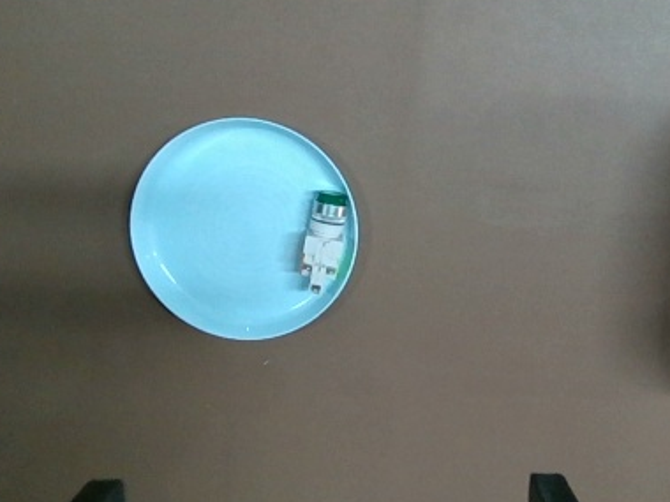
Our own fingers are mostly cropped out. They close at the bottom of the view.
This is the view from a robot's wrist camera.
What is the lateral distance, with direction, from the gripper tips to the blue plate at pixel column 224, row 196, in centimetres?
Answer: Left 11.4 cm
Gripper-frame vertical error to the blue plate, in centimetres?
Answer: Up 5.8 cm
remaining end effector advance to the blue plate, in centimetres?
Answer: 40.5 cm
